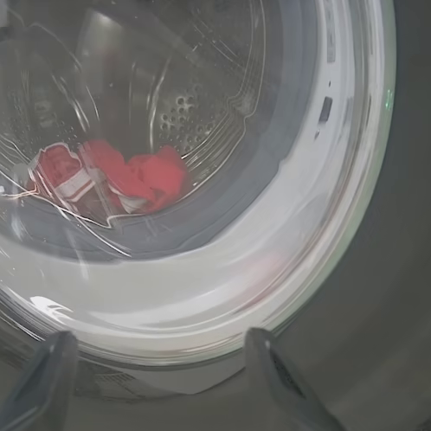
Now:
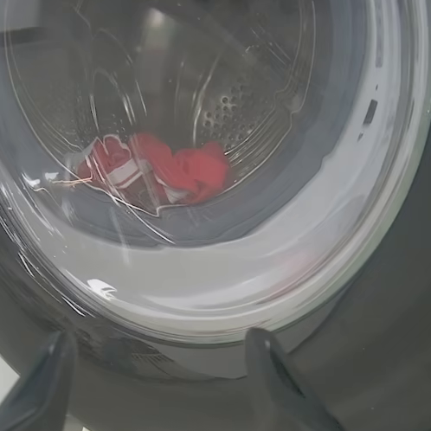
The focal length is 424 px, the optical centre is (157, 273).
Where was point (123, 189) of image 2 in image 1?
[74, 202]
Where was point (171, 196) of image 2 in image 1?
[127, 206]
